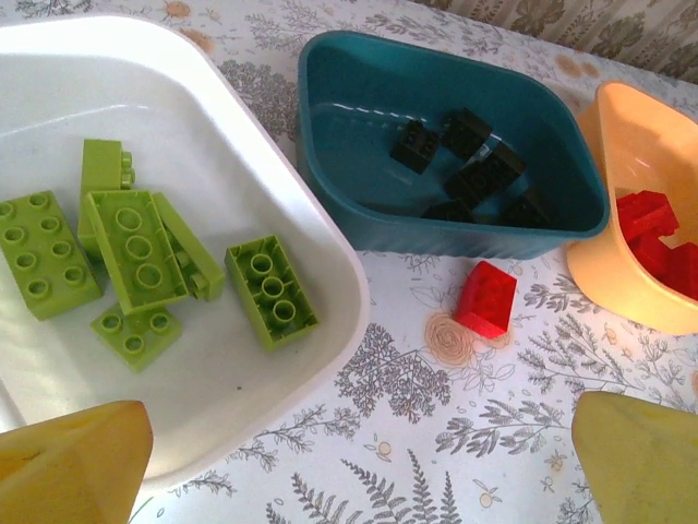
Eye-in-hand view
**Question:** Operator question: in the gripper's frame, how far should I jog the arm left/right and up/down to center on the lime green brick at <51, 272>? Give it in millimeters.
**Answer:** Aligning the claw with the lime green brick at <51, 272> in gripper coordinates takes 155 mm left and 26 mm down.

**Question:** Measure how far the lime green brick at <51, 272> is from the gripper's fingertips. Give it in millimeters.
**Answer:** The lime green brick at <51, 272> is 198 mm away.

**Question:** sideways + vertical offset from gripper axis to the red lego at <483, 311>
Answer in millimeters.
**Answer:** The alignment correction needed for the red lego at <483, 311> in gripper coordinates is 89 mm right and 88 mm down.

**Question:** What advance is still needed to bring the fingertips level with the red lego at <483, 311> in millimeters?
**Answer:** Looks like 182 mm.

